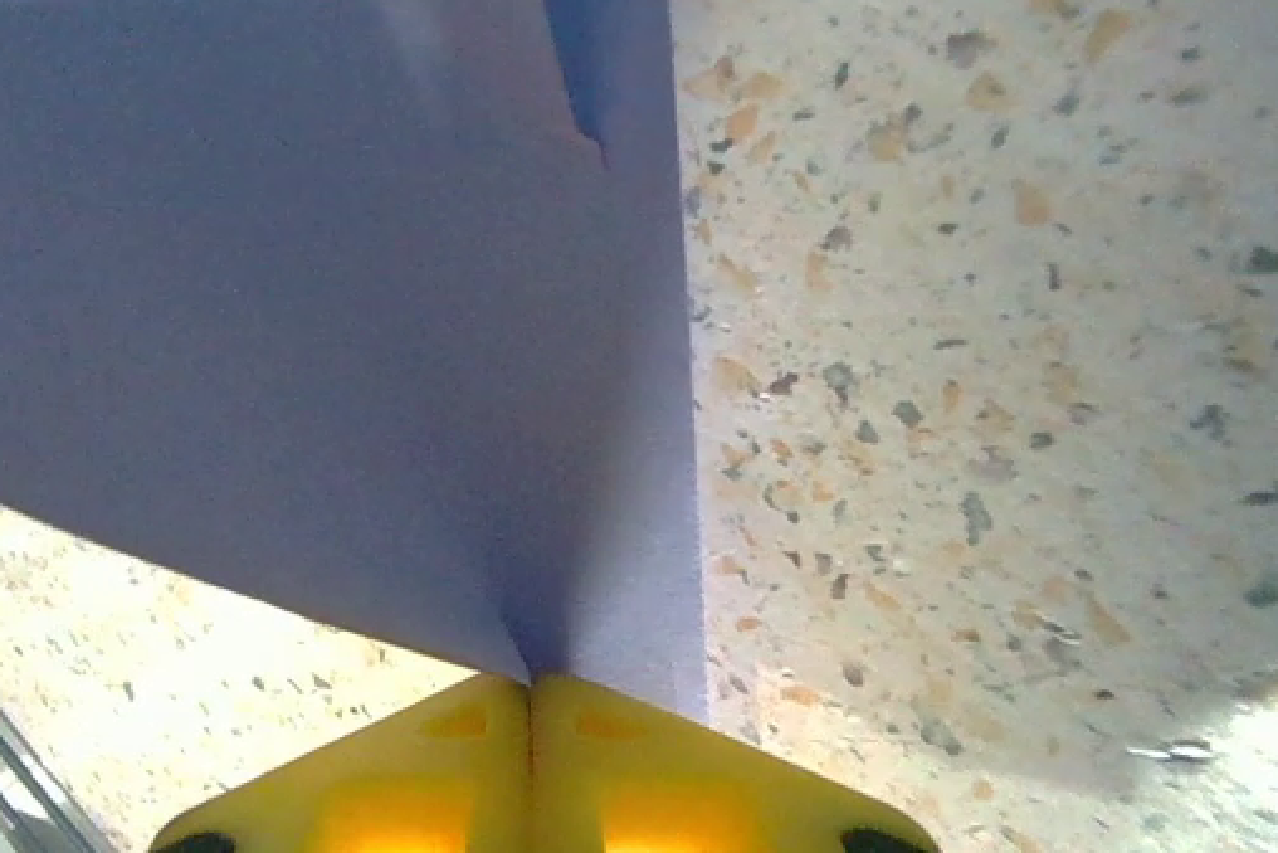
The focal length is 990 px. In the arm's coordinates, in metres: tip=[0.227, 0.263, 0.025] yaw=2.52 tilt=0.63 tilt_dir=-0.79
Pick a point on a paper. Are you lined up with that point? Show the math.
Paper: at (167, 197)
Spot straight below the gripper: (589, 670)
Gap right in the picture ≈ -0.043 m
Gap up in the picture ≈ 0.047 m
Picture right, in the arm's axes = (cos(yaw), sin(yaw)) = (cos(2.52), sin(2.52)) = (-0.813, 0.582)
Picture up, in the arm's axes = (-sin(yaw), cos(yaw)) = (-0.582, -0.813)
Move = gap right · picture right + gap up · picture up = -0.043 · (-0.813, 0.582) + 0.047 · (-0.582, -0.813) = (0.008, -0.063) m
Target = tip + move = (0.227, 0.263) + (0.008, -0.063) = (0.235, 0.200) m
Length of the move = √(0.008² + (-0.063)²) = 0.064 m
Lined up (within 0.02 m)? 0.064 ≥ 0.02, so no
